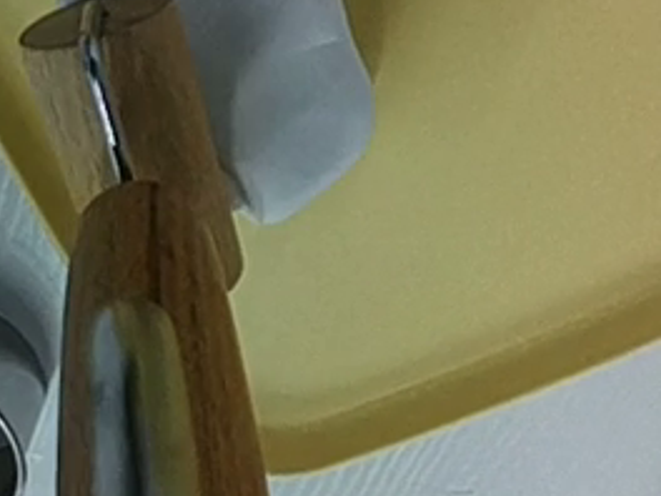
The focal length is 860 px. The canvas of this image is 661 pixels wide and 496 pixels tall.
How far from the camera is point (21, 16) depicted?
186mm

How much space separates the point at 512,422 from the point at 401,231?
0.240 ft

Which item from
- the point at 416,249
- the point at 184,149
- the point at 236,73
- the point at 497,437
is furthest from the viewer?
the point at 497,437

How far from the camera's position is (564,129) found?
206mm

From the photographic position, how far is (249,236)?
215mm

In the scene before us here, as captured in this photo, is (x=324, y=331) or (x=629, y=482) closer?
(x=324, y=331)

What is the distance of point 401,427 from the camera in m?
0.236

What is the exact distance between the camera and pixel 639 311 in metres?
0.228

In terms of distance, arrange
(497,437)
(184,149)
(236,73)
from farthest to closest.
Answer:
(497,437)
(236,73)
(184,149)

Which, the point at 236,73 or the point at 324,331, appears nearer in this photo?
the point at 236,73

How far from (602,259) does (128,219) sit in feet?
0.466

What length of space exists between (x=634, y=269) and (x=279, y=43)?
11.7 centimetres

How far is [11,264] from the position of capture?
0.217 meters

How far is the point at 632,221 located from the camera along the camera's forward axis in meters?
0.218

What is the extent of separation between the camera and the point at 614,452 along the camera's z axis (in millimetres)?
256

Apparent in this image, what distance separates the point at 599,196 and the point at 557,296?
0.030m

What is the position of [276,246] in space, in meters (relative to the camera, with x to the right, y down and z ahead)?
(-0.013, 0.000, 0.216)

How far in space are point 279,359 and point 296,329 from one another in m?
0.011

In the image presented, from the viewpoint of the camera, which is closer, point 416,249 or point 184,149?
point 184,149

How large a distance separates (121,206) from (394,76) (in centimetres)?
9.2

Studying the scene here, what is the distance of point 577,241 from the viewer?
0.220 m

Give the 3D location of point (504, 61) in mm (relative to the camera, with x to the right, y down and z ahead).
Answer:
(41, -43, 198)

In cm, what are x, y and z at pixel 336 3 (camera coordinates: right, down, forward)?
(0.2, -5.1, 17.5)
